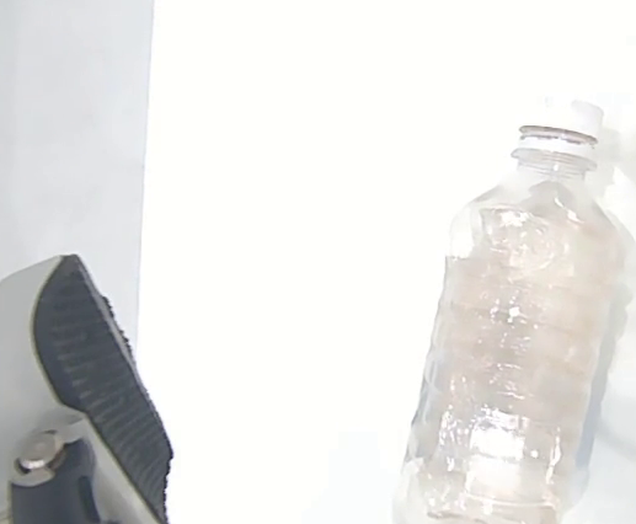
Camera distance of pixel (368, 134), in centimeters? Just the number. 28.5
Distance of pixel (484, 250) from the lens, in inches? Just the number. 8.3
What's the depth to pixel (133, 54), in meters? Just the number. 1.166
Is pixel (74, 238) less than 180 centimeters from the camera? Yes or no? Yes
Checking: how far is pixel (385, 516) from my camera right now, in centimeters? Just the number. 28.5
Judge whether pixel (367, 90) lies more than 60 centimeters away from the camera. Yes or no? No
